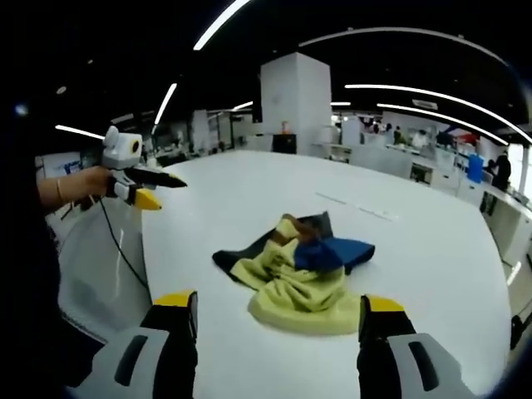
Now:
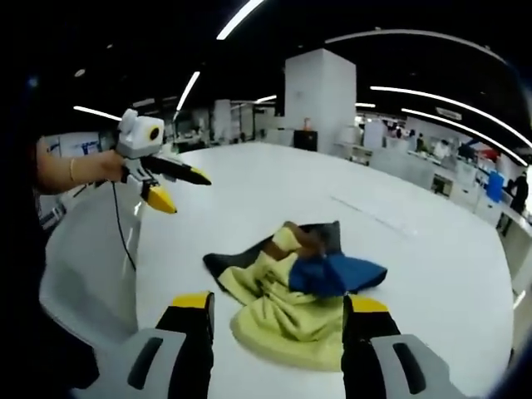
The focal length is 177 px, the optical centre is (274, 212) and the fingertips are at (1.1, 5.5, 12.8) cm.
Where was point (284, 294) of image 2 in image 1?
[292, 273]
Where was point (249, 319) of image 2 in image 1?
[266, 299]
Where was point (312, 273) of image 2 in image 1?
[313, 252]
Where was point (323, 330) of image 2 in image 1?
[330, 299]
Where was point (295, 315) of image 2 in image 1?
[305, 289]
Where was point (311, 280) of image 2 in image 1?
[313, 258]
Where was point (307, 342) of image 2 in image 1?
[319, 311]
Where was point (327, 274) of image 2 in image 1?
[325, 252]
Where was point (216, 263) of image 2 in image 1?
[226, 259]
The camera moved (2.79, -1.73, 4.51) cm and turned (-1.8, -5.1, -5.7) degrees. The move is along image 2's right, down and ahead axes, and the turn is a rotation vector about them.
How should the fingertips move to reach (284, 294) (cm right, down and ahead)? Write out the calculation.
In image 1: (292, 273)
Lens distortion: too large to triangulate
Depth by eye ≈ 20.8 cm
Right of the camera ≈ 1.3 cm
Down from the camera ≈ 10.4 cm
From the fingertips = (right, down, depth) - fingertips = (1.3, 10.4, 20.8) - (1.1, 5.5, 12.8) = (0.2, 4.9, 8.0) cm
Between the fingers? no
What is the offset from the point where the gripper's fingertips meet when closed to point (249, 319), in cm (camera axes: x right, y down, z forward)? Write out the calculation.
In image 1: (266, 299)
Lens distortion: too large to triangulate
Depth by eye ≈ 18.8 cm
Right of the camera ≈ -3.0 cm
Down from the camera ≈ 13.2 cm
From the fingertips = (right, down, depth) - fingertips = (-3.0, 13.2, 18.8) - (1.1, 5.5, 12.8) = (-4.1, 7.7, 6.0) cm
Between the fingers? no
